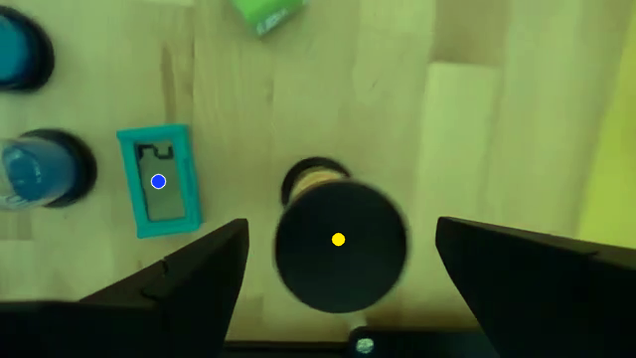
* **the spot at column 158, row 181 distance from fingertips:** 12.4 cm
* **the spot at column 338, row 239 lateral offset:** left by 0.4 cm
